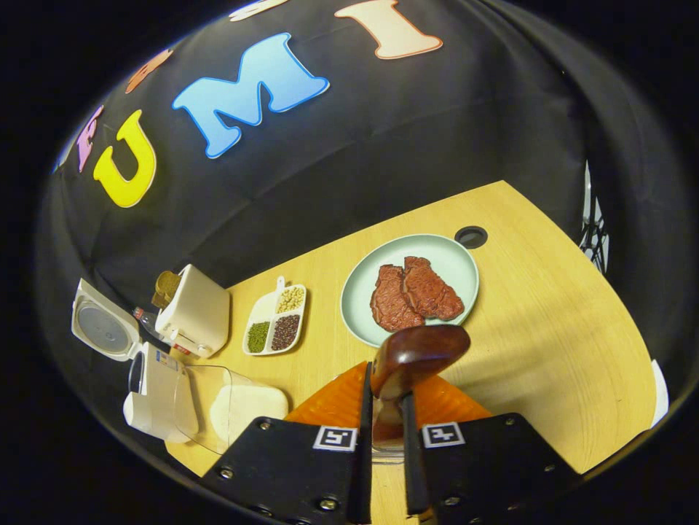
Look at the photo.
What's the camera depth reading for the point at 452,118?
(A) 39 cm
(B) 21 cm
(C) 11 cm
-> A
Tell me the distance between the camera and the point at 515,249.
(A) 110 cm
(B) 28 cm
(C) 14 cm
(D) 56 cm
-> B
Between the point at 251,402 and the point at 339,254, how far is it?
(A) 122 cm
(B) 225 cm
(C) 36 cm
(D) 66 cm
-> C
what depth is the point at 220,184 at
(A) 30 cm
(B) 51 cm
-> B
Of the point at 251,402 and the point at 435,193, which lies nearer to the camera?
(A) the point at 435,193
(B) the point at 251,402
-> B
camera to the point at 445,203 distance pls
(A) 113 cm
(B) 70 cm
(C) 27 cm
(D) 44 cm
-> D
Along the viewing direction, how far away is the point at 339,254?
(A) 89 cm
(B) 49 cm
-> B
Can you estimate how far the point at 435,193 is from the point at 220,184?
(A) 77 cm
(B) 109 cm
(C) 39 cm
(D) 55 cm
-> D
